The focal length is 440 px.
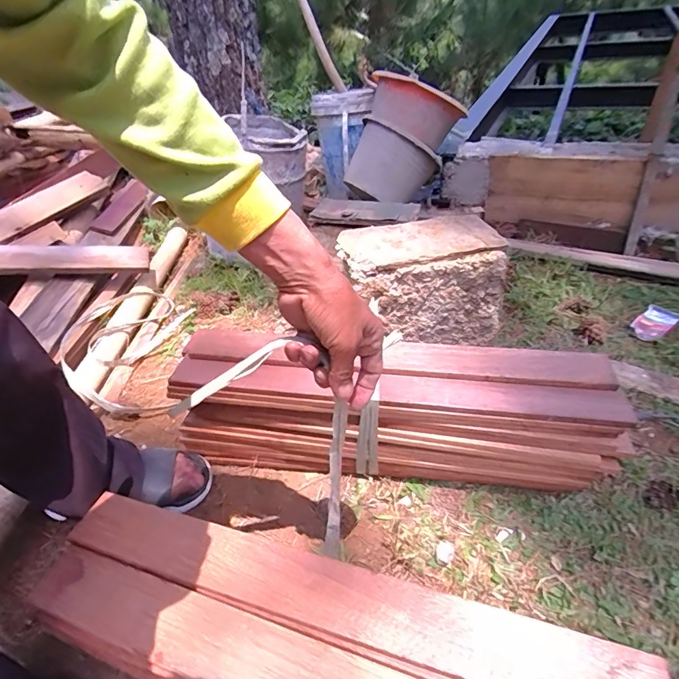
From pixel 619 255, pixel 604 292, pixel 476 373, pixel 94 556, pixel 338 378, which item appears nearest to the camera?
pixel 338 378

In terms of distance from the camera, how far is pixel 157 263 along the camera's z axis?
1.249m

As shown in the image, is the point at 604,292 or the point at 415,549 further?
the point at 604,292

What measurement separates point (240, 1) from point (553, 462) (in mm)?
1893

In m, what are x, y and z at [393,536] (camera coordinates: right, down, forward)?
(0.076, 0.279, 0.619)

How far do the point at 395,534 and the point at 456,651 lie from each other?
228 millimetres

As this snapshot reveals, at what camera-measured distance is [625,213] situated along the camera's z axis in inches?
49.06

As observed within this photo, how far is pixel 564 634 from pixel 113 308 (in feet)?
3.444

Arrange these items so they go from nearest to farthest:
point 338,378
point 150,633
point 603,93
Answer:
1. point 338,378
2. point 150,633
3. point 603,93

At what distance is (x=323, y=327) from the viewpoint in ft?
1.151

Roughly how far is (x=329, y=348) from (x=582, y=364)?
42.7 centimetres

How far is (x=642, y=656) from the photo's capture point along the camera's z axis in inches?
14.66

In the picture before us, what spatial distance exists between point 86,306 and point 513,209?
1.247 metres

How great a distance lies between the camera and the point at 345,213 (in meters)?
1.037

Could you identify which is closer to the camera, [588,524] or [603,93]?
[588,524]

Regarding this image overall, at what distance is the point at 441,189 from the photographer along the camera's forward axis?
1.413m

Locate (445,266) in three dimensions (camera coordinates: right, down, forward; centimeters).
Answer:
(17.3, -12.0, 71.8)

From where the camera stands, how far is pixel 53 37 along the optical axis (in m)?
0.243

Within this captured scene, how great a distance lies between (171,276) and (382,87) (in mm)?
777

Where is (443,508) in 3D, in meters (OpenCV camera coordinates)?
(0.155, 0.251, 0.651)

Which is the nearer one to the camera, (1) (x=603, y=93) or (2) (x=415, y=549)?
(2) (x=415, y=549)

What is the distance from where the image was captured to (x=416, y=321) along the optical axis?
2.531 feet

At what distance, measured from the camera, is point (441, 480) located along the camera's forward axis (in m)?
0.665
